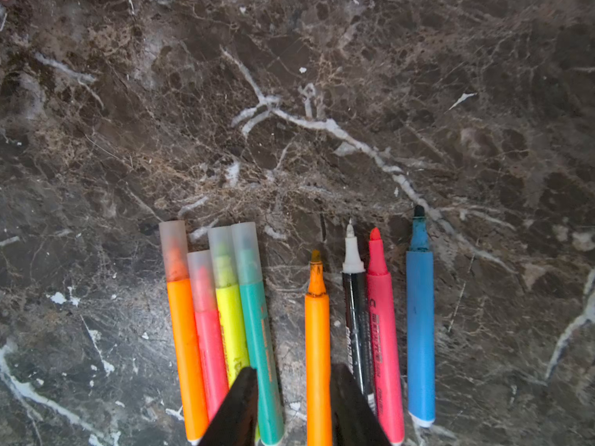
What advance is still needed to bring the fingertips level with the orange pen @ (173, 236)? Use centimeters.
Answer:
about 8 cm
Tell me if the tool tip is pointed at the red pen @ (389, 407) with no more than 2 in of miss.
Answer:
no
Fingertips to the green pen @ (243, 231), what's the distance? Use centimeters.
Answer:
about 9 cm
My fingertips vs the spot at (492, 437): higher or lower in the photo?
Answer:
higher
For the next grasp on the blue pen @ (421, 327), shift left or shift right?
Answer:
right
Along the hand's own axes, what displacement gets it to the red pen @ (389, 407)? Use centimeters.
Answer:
right by 6 cm; down by 7 cm; forward by 3 cm
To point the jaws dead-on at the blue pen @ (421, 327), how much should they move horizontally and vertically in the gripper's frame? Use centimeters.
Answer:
right by 7 cm; down by 3 cm
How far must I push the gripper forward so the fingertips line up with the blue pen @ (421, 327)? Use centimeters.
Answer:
about 5 cm
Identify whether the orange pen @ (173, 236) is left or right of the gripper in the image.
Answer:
left
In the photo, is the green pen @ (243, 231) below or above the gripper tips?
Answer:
above
